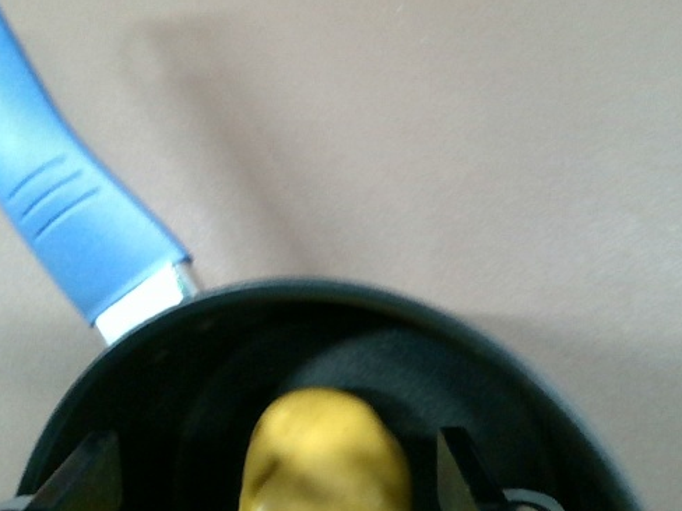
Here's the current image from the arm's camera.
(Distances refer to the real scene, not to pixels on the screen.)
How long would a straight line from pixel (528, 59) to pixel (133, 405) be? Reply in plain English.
Roughly 19.1 cm in a straight line.
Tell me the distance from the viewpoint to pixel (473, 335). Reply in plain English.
Around 12.4 cm.
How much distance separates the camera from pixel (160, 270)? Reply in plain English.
15.1 cm.
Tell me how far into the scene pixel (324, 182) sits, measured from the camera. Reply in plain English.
It's roughly 22.1 cm from the lens.
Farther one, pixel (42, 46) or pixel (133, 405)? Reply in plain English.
Pixel (42, 46), I'd say.
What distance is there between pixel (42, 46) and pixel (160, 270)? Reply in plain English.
approx 17.9 cm
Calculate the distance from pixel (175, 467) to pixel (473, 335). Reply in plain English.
Just about 14.2 cm.
